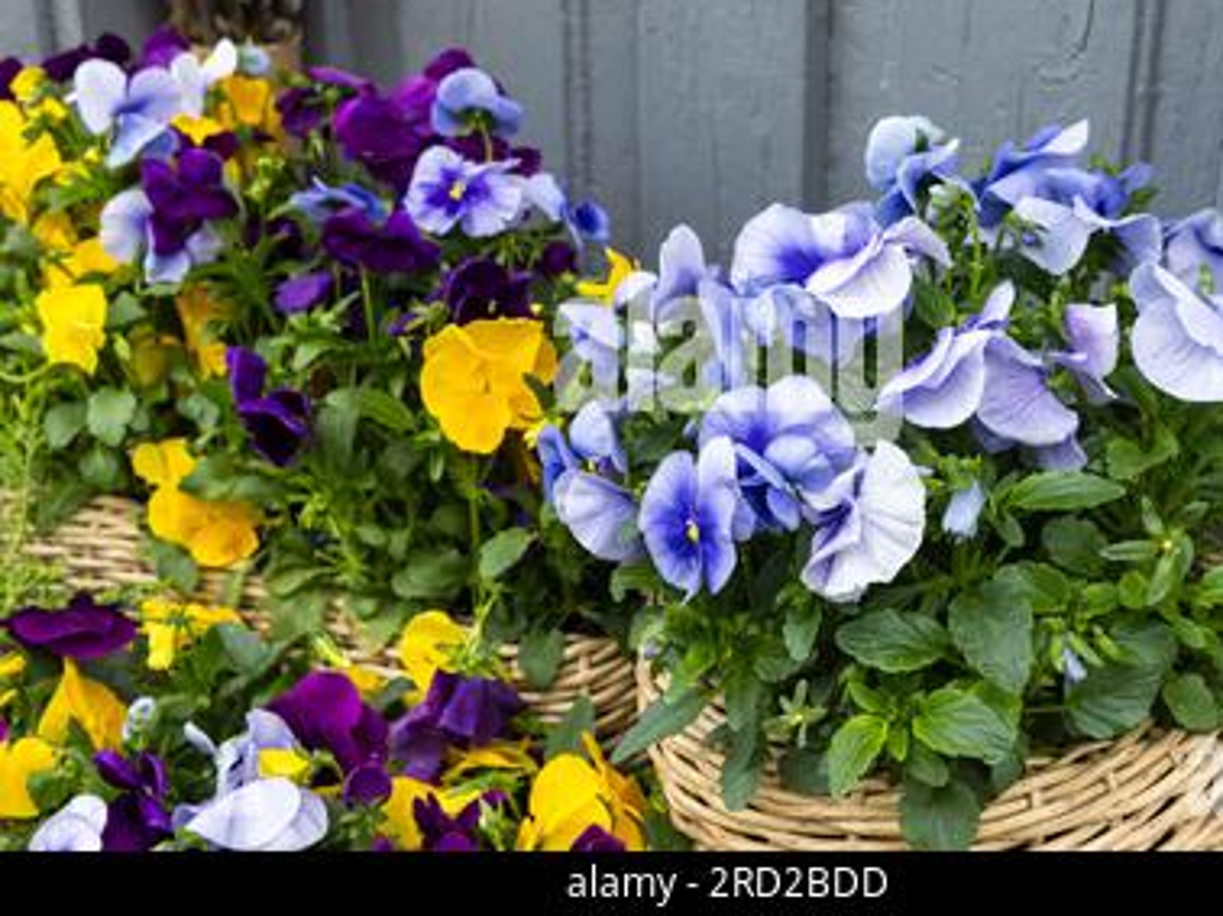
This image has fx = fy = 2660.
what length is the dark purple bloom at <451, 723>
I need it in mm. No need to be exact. 53
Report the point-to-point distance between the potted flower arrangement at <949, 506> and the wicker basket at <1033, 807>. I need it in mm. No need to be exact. 106
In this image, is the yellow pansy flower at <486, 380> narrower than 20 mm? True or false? False
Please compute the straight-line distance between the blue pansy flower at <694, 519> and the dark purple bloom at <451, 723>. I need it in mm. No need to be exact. 194
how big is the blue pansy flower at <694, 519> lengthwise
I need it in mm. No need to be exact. 51
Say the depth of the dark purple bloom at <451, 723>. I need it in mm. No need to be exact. 1031
